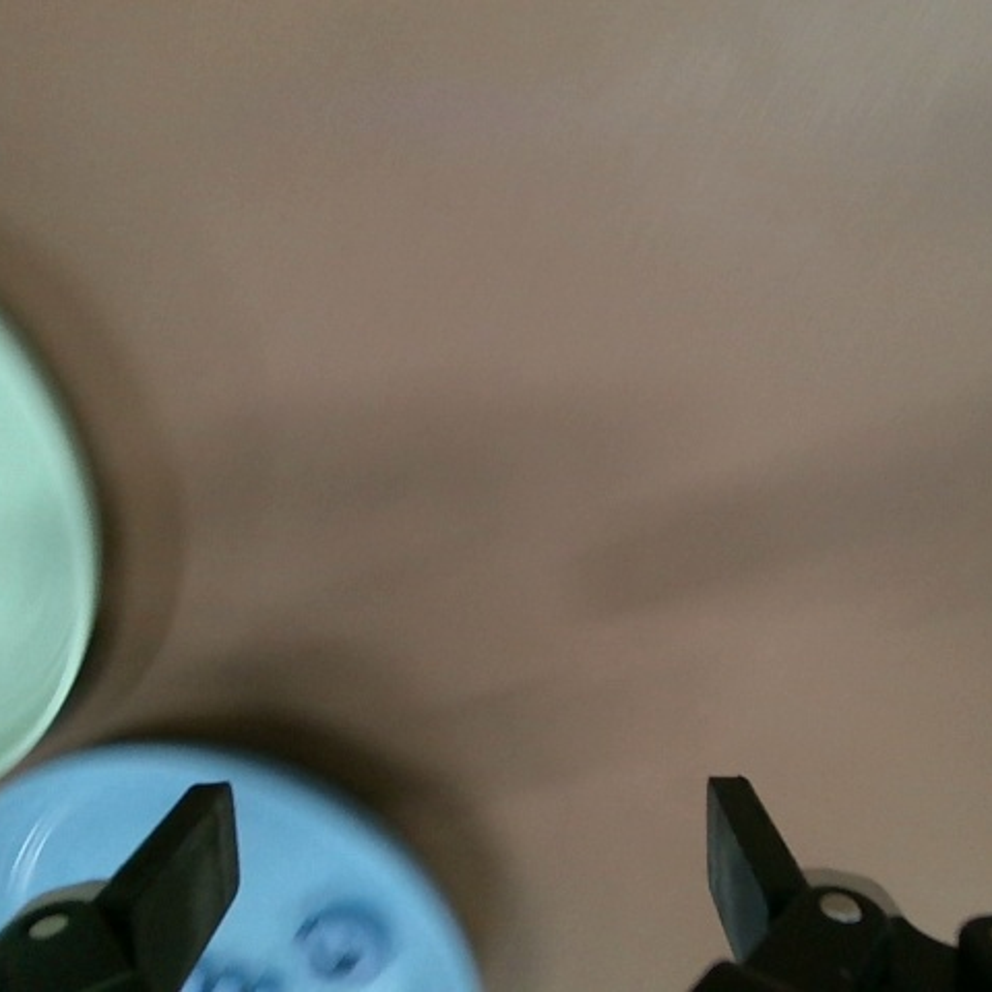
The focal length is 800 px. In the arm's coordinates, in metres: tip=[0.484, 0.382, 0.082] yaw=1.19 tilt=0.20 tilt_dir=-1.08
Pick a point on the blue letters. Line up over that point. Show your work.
Blue letters: pixel (333, 947)
Where the gripper would land: (528, 611)
Error right in the picture ≈ -0.071 m
Error up in the picture ≈ -0.132 m
Picture right, in the arm's axes = (cos(yaw), sin(yaw)) = (cos(1.19), sin(1.19)) = (0.372, 0.928)
Picture up, in the arm's axes = (-sin(yaw), cos(yaw)) = (-0.928, 0.372)
Move = error right × picture right + error up × picture up = -0.071 × (0.372, 0.928) + (-0.132) × (-0.928, 0.372) = (0.096, -0.115) m
Goal = tip + move = (0.484, 0.382) + (0.096, -0.115) = (0.580, 0.267) m
Length of the move = √(0.096² + (-0.115)²) = 0.150 m
Already lined up (within 0.02 m)? 0.150 ≥ 0.02, so no
